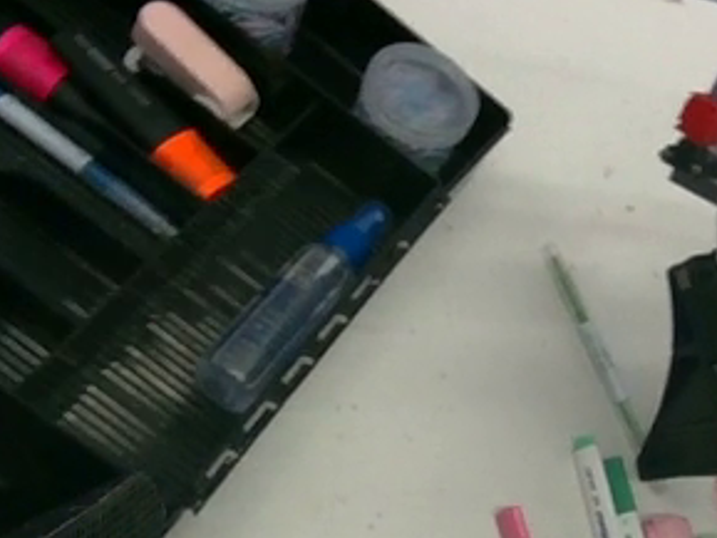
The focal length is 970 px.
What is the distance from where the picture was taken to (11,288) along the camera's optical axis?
0.421m

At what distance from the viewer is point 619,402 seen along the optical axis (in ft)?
1.653

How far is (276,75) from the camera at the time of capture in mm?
500

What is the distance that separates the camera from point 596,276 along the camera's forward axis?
1.800ft

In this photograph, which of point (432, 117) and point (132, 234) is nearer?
point (132, 234)

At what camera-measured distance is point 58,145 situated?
1.545ft

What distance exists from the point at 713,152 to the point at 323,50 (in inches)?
9.09

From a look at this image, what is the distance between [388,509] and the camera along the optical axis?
437 millimetres

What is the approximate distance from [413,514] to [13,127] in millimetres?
255

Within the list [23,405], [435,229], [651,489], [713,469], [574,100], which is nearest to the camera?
[23,405]

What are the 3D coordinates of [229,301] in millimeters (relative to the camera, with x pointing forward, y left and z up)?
(462, 59, -16)

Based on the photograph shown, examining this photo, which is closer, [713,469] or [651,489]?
[713,469]

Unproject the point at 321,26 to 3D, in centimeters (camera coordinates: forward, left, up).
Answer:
(55.3, 1.8, 13.2)

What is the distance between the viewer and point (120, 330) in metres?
0.432

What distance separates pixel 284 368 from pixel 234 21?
20.1 centimetres

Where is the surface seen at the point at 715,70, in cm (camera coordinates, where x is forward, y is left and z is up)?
(68.4, -25.7, 14.3)

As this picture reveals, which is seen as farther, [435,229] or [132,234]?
[435,229]

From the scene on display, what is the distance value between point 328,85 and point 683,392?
0.252 metres

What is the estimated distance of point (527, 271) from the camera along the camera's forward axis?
535 millimetres

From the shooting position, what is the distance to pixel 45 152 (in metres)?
0.474

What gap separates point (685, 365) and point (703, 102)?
12.1cm

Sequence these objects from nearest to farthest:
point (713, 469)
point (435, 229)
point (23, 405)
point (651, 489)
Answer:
point (23, 405)
point (713, 469)
point (651, 489)
point (435, 229)
